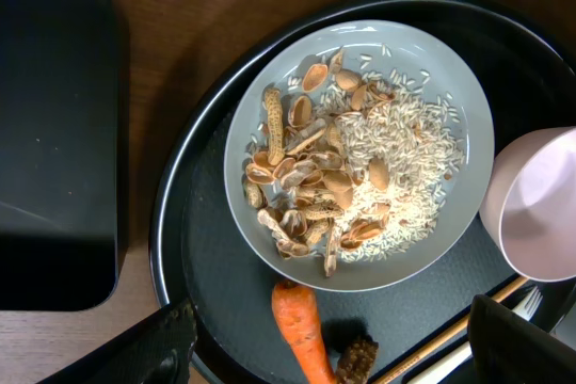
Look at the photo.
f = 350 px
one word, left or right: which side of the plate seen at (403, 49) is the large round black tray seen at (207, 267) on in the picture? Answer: left
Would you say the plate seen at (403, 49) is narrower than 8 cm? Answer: no
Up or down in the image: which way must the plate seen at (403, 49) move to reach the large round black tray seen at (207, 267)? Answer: down
